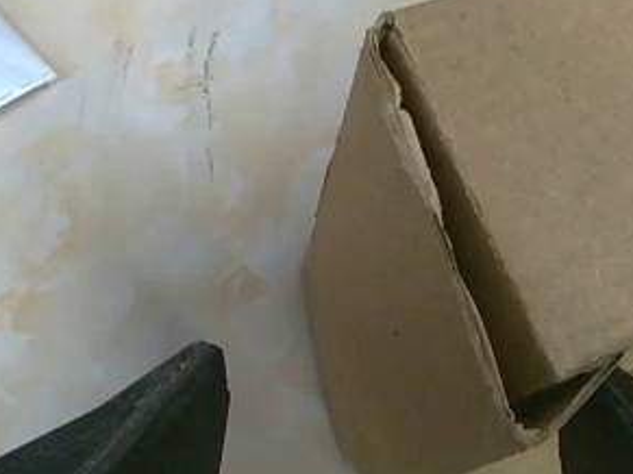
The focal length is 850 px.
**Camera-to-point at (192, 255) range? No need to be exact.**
about 184 mm

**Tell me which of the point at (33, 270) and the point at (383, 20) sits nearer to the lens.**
the point at (383, 20)

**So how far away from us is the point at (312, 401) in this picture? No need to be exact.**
about 179 mm

